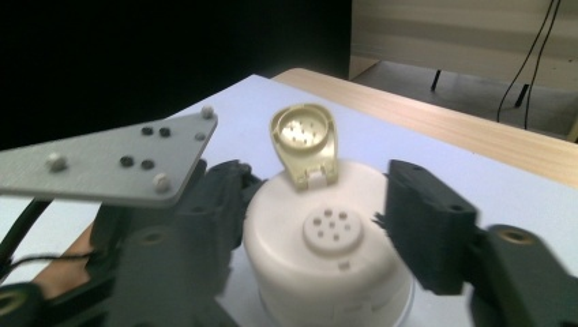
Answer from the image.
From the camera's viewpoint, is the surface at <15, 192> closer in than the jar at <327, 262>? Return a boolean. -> true
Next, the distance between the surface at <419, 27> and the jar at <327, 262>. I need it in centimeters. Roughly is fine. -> about 145 centimeters
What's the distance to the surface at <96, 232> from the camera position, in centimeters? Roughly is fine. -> about 12 centimeters
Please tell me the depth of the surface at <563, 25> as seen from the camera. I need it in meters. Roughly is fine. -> about 0.98 meters
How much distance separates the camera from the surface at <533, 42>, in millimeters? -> about 1053 millimeters
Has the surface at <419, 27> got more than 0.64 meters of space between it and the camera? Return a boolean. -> true
